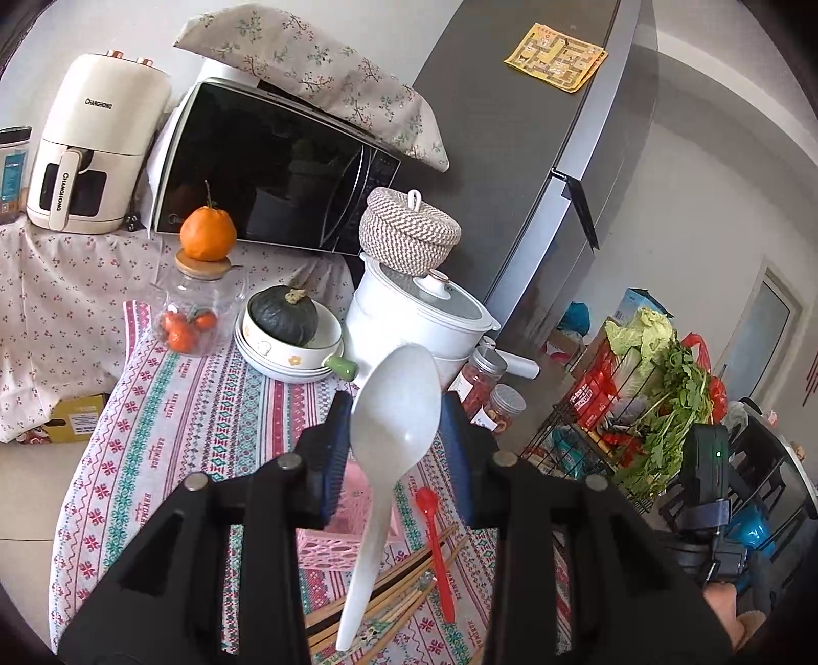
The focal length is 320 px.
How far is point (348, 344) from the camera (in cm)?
48.9
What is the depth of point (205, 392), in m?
0.334
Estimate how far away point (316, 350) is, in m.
0.403
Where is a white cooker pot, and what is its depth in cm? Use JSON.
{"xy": [396, 308], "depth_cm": 42.6}
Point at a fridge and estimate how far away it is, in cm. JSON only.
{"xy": [535, 181], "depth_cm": 59.8}
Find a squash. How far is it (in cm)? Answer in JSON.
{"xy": [282, 312], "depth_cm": 39.8}
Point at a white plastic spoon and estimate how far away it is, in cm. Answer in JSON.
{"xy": [396, 409], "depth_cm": 12.9}
